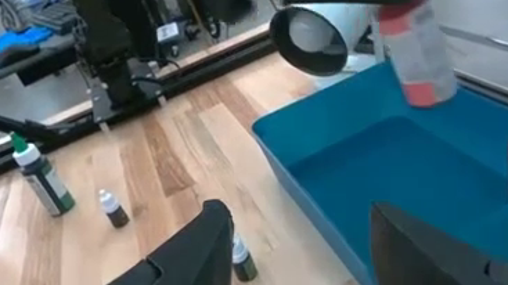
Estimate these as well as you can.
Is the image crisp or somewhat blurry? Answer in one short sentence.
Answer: The image is somewhat blurry.
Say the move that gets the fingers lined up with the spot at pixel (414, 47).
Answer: right: 8.9 cm / up: 1.0 cm
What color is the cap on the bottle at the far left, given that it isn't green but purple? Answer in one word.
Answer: Green
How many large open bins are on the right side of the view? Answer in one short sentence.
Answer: There is one large open bin.
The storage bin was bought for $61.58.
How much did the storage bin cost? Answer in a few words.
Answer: It cost $61.58.
